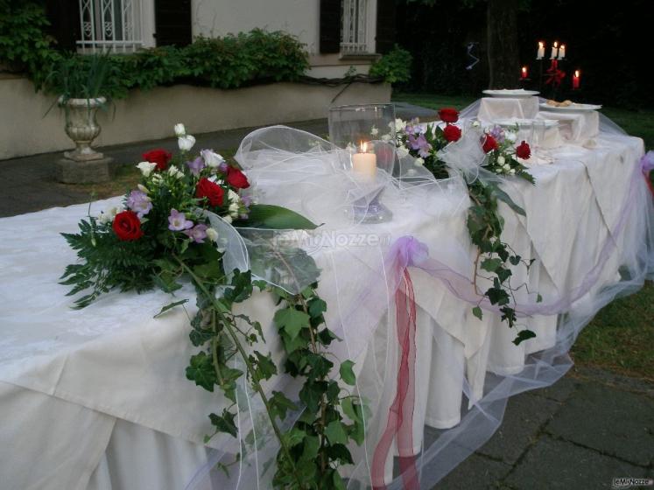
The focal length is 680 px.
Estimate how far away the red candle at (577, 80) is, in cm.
442.0
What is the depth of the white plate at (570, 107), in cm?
399.2
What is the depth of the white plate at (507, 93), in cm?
402.0
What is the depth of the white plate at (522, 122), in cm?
354.3
